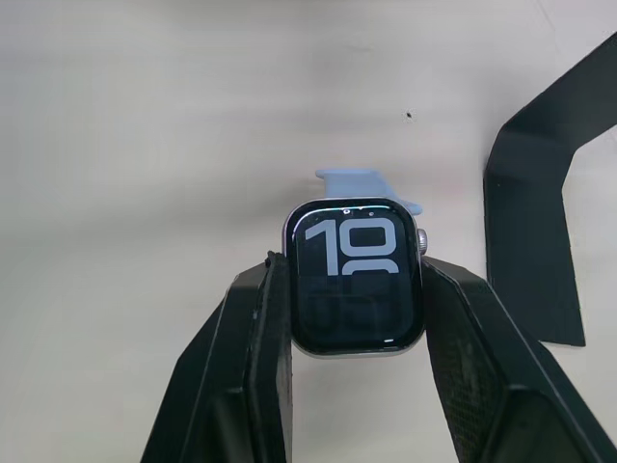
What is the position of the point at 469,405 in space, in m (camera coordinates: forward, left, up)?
(0.066, -0.028, -0.031)

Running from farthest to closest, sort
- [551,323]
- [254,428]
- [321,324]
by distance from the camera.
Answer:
[551,323]
[321,324]
[254,428]

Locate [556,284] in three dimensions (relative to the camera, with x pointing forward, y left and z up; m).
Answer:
(0.202, -0.133, -0.029)

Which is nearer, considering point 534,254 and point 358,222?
point 358,222

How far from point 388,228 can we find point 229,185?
10.3 centimetres

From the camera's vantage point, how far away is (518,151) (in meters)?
0.215

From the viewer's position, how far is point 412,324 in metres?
0.088

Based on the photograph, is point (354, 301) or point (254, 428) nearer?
point (254, 428)

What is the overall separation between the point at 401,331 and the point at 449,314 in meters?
0.014

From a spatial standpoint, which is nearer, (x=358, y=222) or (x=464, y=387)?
(x=464, y=387)

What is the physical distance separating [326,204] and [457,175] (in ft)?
0.470

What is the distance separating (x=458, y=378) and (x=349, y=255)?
36 mm

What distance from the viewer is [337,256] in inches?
3.70

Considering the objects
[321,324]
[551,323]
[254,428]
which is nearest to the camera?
[254,428]

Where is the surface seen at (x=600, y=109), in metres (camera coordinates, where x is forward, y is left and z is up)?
(0.186, -0.144, 0.059)

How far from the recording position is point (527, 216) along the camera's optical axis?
0.211m

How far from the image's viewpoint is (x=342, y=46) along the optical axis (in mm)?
225

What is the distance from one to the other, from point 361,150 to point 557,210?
0.120 metres

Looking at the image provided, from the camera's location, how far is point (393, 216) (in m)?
0.096

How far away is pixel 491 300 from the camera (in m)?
0.071

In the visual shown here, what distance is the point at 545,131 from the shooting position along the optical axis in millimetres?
207

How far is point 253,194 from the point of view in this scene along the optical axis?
0.179 m
